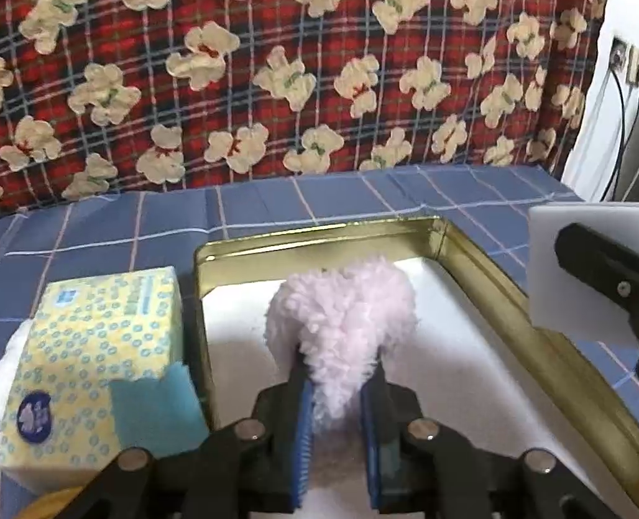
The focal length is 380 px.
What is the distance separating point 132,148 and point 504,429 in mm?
426

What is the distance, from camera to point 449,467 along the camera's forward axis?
6.4 cm

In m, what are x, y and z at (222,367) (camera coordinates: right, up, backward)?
(-0.059, -0.064, -0.216)

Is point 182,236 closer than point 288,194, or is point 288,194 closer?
point 182,236

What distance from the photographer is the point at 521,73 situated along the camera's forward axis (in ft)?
1.544

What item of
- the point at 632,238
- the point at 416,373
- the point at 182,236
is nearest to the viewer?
the point at 632,238

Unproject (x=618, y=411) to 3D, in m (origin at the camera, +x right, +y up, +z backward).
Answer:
(0.163, -0.084, -0.148)

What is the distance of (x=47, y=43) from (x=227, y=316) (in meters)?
0.320

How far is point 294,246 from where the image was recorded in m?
0.271

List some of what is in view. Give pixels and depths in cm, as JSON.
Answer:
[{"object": "yellow tissue pack", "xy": [93, 363], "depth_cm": 15.3}, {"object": "fluffy pale pink pompom", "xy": [342, 326], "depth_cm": 10.4}, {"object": "red plaid bear blanket", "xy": [224, 10], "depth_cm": 31.3}, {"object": "white sponge", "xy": [558, 291], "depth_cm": 13.0}, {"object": "white-lined gold tin tray", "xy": [554, 363], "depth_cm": 19.9}]

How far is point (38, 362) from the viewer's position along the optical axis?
0.488 feet

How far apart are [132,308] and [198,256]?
0.062m

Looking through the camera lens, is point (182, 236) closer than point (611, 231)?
No

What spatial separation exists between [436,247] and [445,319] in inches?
2.73

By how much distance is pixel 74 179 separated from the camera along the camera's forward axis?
360 millimetres

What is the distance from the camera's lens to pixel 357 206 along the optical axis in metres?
0.412

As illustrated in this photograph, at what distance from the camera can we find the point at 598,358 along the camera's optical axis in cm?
24.2

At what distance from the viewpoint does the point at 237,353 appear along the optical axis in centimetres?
22.7
